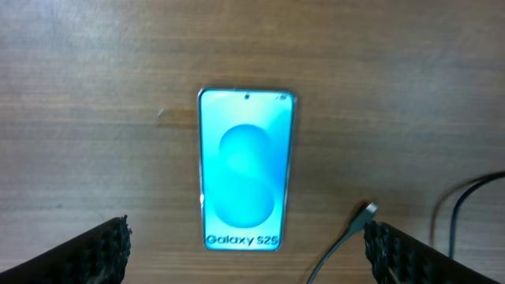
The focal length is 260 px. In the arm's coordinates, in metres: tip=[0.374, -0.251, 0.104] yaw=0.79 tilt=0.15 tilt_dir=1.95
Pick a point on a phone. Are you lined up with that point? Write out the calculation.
Phone: pixel (246, 117)
Where the gripper would land: (243, 142)
Offset right in the image ≈ 0.003 m
Offset up in the image ≈ 0.020 m
Image right, in the arm's axes = (cos(yaw), sin(yaw)) = (cos(0.79), sin(0.79)) = (0.704, 0.710)
Image up, in the arm's axes = (-sin(yaw), cos(yaw)) = (-0.710, 0.704)
Move = offset right × image right + offset up × image up = 0.003 × (0.704, 0.710) + 0.020 × (-0.710, 0.704) = (-0.012, 0.016) m
New position = tip + move = (0.374, -0.251) + (-0.012, 0.016) = (0.362, -0.235) m
Length of the move = √((-0.012)² + 0.016²) = 0.02000 m
Lined up (within 0.02 m)? 0.02000 ≥ 0.02, so no
